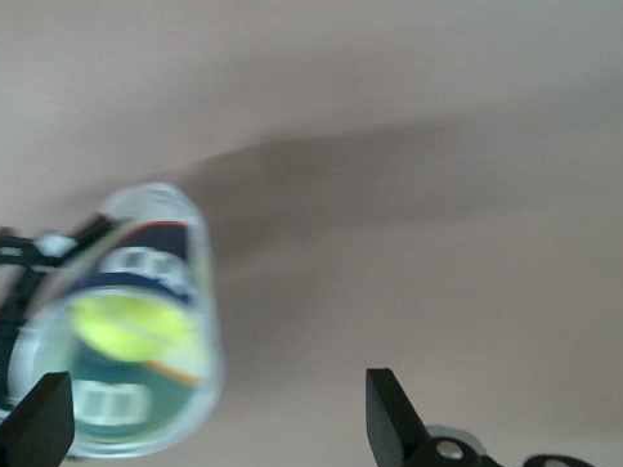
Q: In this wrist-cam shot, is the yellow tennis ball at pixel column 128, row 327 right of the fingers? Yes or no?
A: no
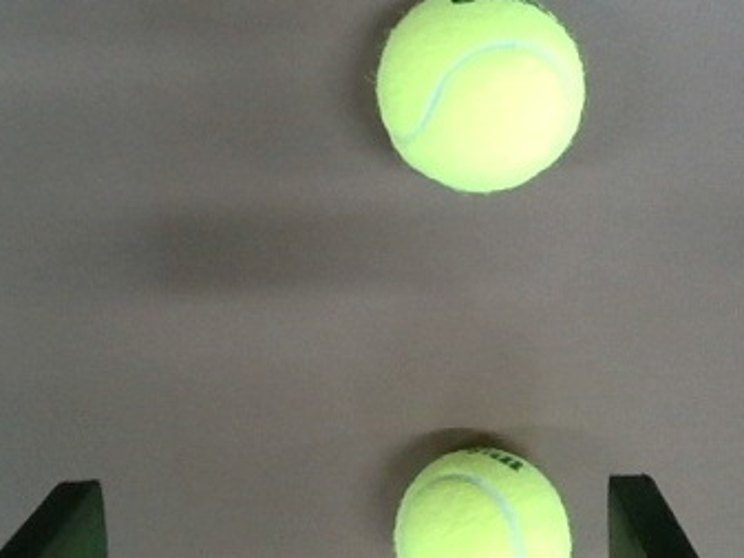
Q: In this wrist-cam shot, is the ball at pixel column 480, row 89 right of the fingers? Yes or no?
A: yes
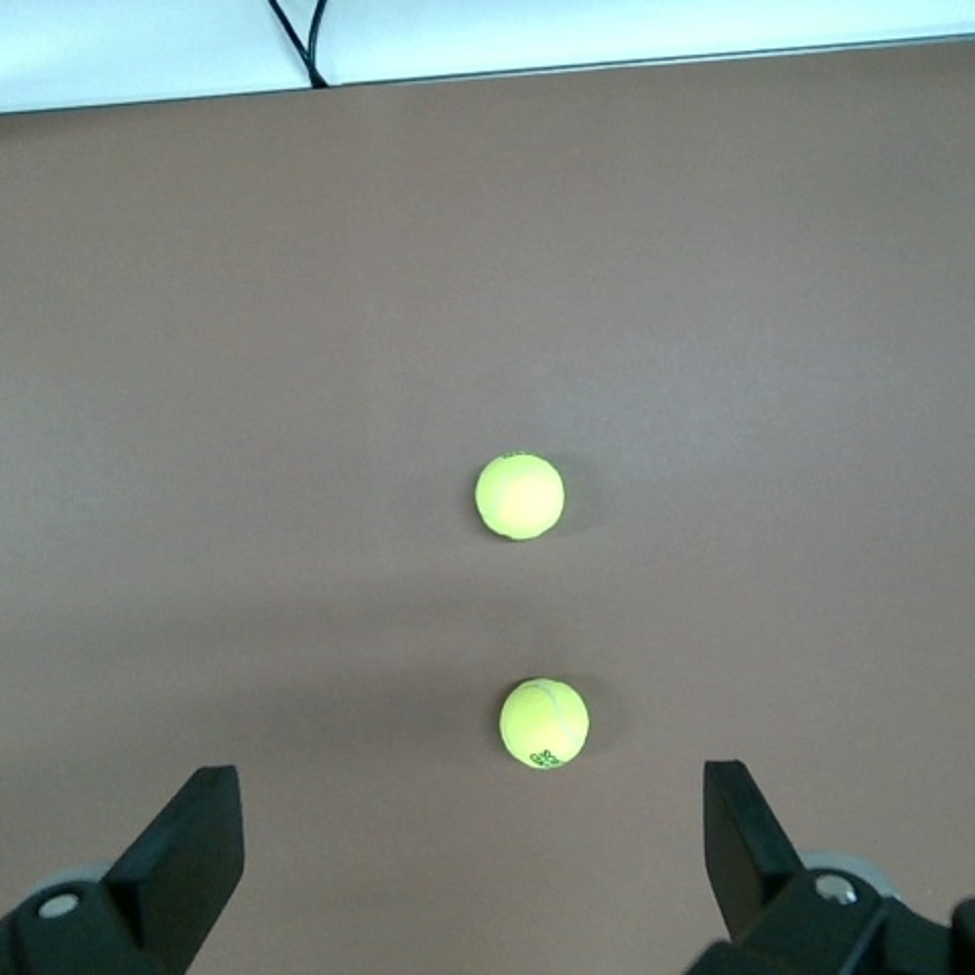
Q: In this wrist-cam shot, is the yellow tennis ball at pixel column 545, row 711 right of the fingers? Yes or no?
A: yes
